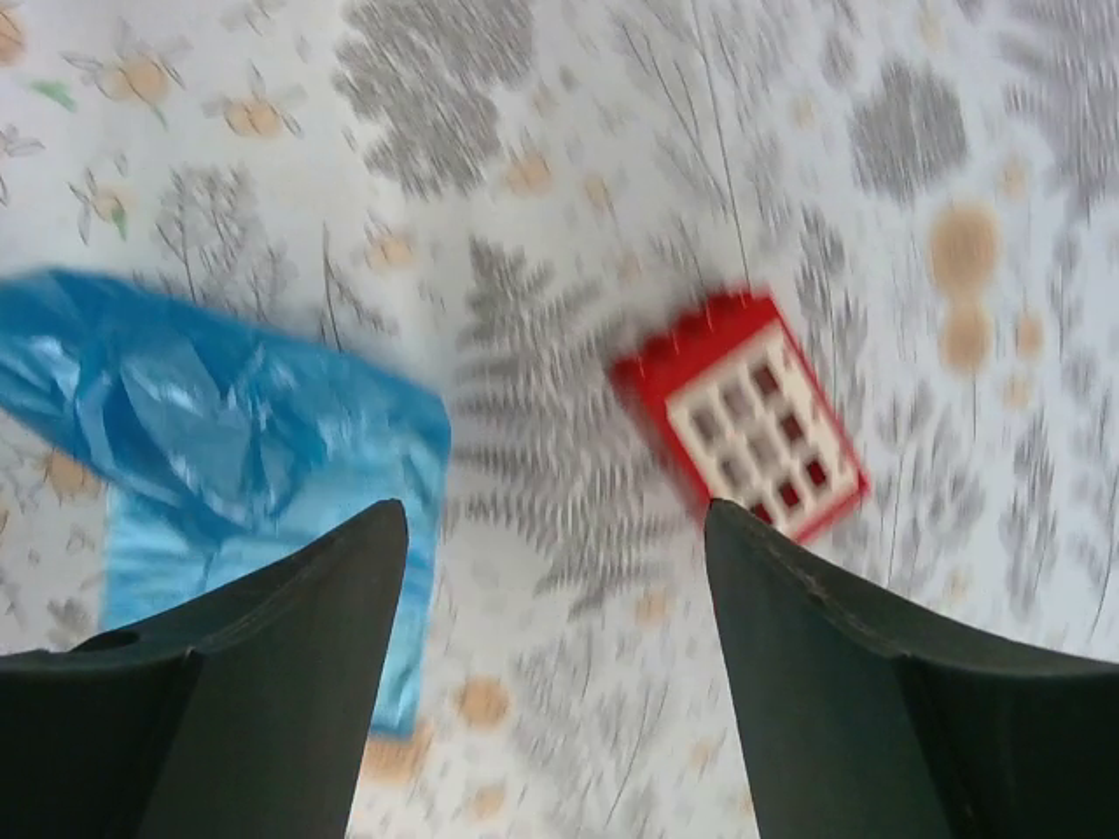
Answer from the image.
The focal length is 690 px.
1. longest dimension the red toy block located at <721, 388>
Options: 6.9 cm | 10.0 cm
10.0 cm
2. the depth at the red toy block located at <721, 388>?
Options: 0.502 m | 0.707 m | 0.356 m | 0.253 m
0.253 m
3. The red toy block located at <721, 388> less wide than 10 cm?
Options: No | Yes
Yes
